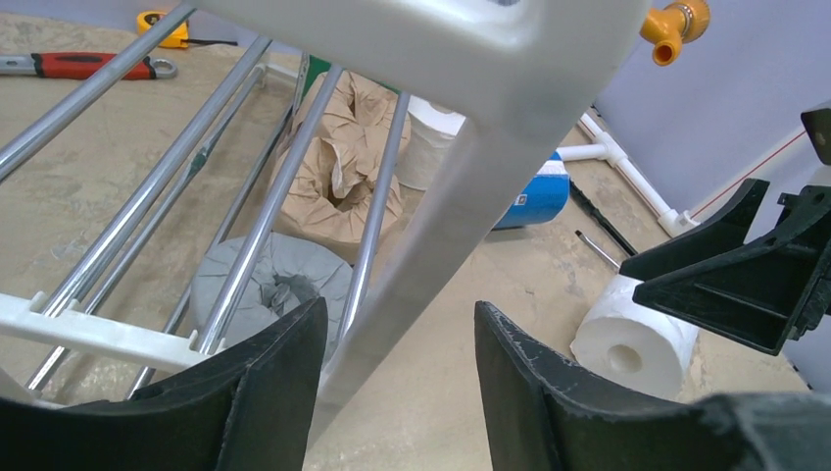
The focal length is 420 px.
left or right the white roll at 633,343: right
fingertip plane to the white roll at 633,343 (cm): 12.8
